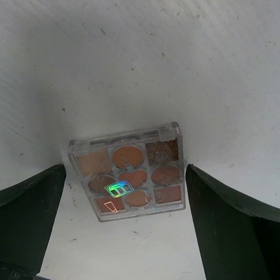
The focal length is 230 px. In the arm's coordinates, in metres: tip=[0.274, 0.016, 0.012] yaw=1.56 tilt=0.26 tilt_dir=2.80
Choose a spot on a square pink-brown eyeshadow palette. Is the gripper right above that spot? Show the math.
Square pink-brown eyeshadow palette: pixel (128, 173)
Spot straight below the gripper: (124, 168)
Offset right in the image ≈ 0.003 m
Offset up in the image ≈ -0.002 m
Image right, in the arm's axes = (cos(yaw), sin(yaw)) = (cos(1.56), sin(1.56)) = (0.011, 1.000)
Image up, in the arm's axes = (-sin(yaw), cos(yaw)) = (-1.000, 0.011)
Move = offset right * image right + offset up * image up = 0.003 * (0.011, 1.000) + (-0.002) * (-1.000, 0.011) = (0.002, 0.003) m
New position = tip + move = (0.274, 0.016) + (0.002, 0.003) = (0.276, 0.019) m
Distance to move = sqrt(0.002^2 + 0.003^2) = 0.004 m
Lined up (within 0.02 m)? 0.004 < 0.02, so yes
